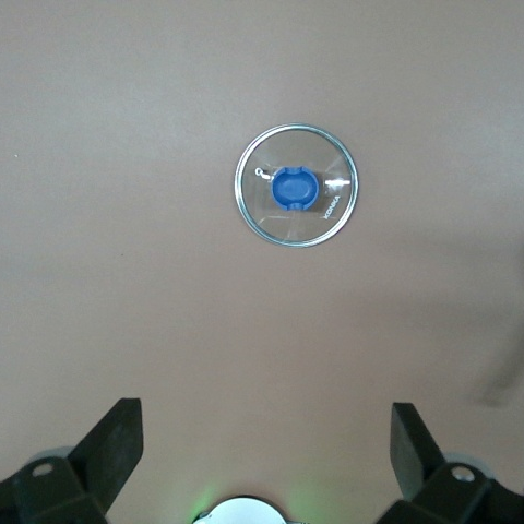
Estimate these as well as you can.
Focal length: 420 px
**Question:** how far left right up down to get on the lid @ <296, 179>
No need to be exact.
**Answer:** right: 1in; up: 6in

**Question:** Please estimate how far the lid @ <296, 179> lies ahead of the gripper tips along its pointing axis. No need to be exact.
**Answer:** 16in

